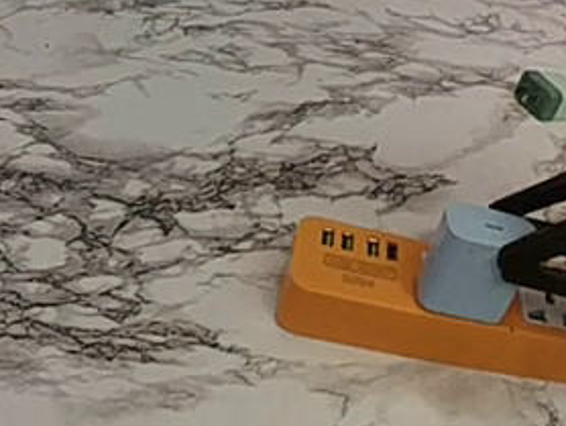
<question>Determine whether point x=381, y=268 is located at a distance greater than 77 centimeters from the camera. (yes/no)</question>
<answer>no</answer>
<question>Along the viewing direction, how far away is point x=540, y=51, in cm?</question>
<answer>~64.5 centimeters</answer>
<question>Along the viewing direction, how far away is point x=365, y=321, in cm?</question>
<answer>~30.1 centimeters</answer>
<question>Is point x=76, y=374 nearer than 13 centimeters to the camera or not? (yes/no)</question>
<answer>no</answer>
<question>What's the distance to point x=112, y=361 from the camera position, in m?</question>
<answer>~0.279 meters</answer>
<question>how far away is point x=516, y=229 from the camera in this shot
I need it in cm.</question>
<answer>~28.3 centimeters</answer>
